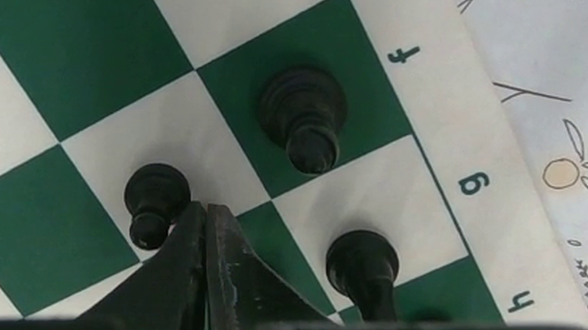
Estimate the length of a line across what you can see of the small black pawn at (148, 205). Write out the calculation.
Actual size ≈ 1.9 cm
Edges: (129, 236), (173, 168)
Size in pixels = √((173 − 129)² + (236 − 168)²) = 81 px
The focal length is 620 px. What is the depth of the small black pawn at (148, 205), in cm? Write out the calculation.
Distance = focal length × actual size ÷ size in pixels = 620 × 1.9 ÷ 81 = 14.5 cm
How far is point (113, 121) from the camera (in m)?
0.144
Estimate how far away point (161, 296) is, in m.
0.087
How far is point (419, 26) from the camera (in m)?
0.135
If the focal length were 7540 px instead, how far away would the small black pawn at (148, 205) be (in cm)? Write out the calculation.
Distance = focal length × actual size ÷ size in pixels = 7540 × 1.9 ÷ 81 = 176.9 cm
